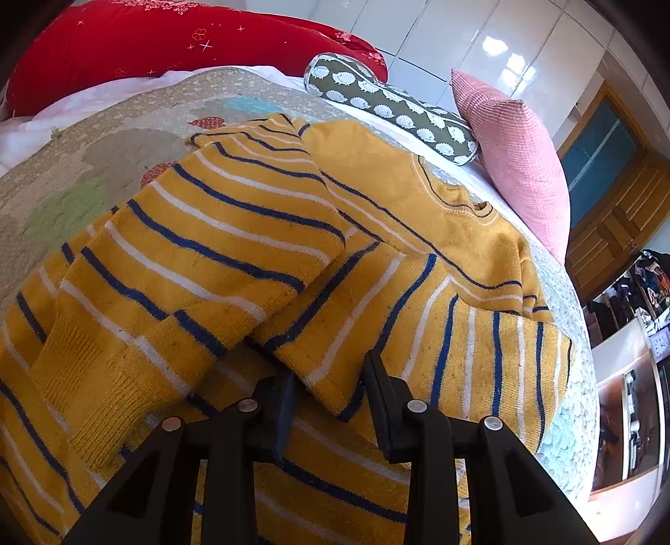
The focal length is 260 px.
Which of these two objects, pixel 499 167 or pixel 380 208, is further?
pixel 499 167

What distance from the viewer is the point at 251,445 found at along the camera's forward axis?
0.06 m

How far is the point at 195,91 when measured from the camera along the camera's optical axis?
0.28m

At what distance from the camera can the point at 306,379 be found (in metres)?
0.10

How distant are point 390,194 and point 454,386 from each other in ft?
0.61

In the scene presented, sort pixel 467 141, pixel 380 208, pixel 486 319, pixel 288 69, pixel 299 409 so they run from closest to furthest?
pixel 299 409 < pixel 486 319 < pixel 380 208 < pixel 467 141 < pixel 288 69

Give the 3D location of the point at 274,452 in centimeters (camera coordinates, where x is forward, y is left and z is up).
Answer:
(6.0, 1.5, -4.6)

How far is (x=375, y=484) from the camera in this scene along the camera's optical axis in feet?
0.29

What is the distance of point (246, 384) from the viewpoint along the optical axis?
0.339ft

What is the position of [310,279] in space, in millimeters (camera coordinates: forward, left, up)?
(115, 9, 4)

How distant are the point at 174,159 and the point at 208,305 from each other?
0.574 feet

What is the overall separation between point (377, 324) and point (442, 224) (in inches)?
6.37

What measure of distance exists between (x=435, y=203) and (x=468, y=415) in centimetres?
22.0

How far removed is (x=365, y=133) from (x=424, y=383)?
0.27 meters

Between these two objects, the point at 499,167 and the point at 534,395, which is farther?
the point at 499,167

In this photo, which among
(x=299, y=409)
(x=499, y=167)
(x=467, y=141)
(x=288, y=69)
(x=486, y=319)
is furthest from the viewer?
(x=288, y=69)

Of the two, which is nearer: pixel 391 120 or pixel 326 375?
pixel 326 375

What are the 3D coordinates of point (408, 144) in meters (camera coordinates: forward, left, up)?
(0.401, -0.142, 0.261)

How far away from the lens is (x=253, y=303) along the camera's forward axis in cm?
9.9

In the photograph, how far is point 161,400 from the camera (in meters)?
0.07

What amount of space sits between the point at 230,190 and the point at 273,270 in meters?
0.07

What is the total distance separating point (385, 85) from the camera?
42.7 cm

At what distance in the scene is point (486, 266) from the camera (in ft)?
0.76
